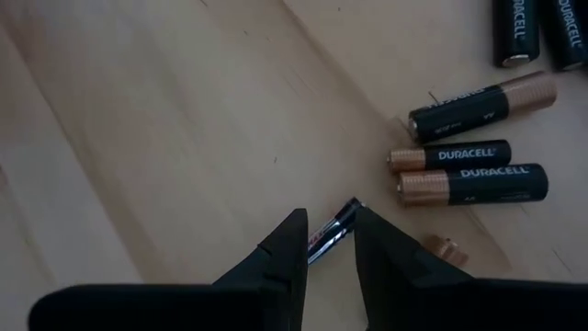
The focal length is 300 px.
[INFO] depth offset point [191, 215] relative to point [150, 291]: 108 millimeters
[INFO] 3D dist point [158, 25] to point [559, 97]: 188 millimeters
[INFO] direct distance point [191, 215]–point [150, 291]: 113 millimeters
